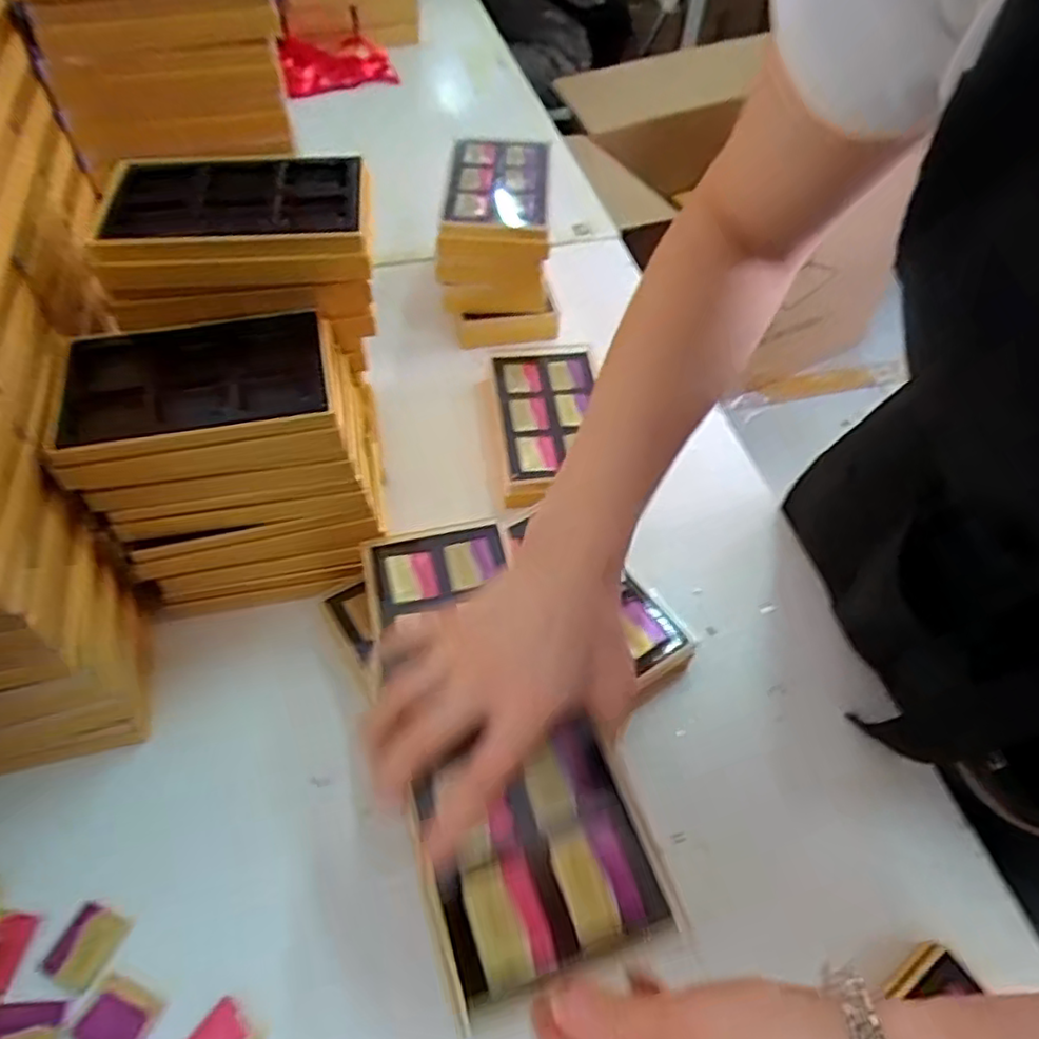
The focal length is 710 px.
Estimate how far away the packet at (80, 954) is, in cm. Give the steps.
Edge pixels: (112, 910), (57, 986)
Real size ~ 5.5 cm
Size in pixels = sqrt((112 - 57)**2 + (986 - 910)**2) = 94 px
Distance = focal length * real size / size in pixels = 710 * 5.5 / 94 = 41.5 cm
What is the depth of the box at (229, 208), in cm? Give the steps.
Edge pixels: (101, 213), (362, 202)
Real size ~ 16.9 cm
Size in pixels = sqrt((362 - 101)**2 + (213 - 202)**2) = 261 px
Distance = focal length * real size / size in pixels = 710 * 16.9 / 261 = 46.0 cm
